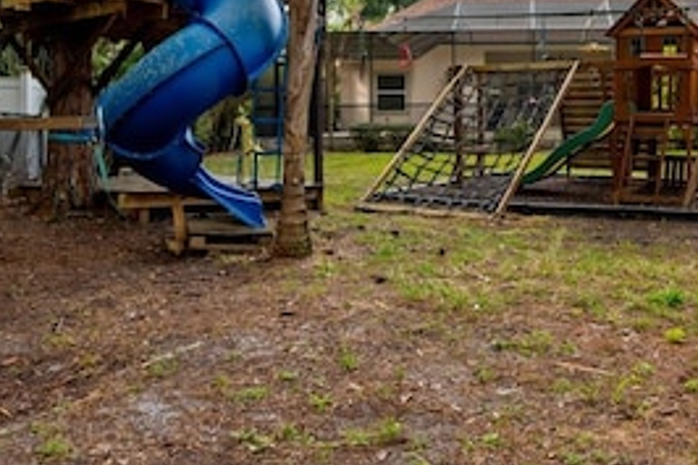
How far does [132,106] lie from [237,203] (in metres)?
1.12

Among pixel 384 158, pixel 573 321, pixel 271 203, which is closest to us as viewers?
pixel 573 321

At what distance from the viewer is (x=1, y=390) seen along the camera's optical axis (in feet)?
13.5

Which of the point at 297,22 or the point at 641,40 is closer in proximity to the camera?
the point at 297,22

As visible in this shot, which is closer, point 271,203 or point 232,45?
point 232,45

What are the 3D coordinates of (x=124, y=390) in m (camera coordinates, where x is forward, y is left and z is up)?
(3.87, 0.90, -0.63)

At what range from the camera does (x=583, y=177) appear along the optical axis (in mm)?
12252

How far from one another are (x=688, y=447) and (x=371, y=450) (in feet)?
3.62

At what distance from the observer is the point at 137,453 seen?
10.4ft

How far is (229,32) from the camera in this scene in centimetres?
624

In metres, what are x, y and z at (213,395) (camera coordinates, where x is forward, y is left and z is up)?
(3.72, 0.52, -0.64)

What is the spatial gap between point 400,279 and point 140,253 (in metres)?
2.29

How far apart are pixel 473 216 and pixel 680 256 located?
2.70 metres

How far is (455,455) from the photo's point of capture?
9.86 feet

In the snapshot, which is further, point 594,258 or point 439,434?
point 594,258

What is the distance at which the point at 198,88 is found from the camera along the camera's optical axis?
630 centimetres

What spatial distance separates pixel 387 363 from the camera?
4030mm

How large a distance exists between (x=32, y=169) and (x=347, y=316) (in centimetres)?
692

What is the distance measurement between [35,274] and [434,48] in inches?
622

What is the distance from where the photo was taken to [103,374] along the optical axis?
163 inches

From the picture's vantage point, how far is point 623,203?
9.14 metres

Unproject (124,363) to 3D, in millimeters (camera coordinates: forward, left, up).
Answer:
(4261, 994, -577)

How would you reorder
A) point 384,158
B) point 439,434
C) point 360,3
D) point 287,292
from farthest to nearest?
point 360,3 → point 384,158 → point 287,292 → point 439,434
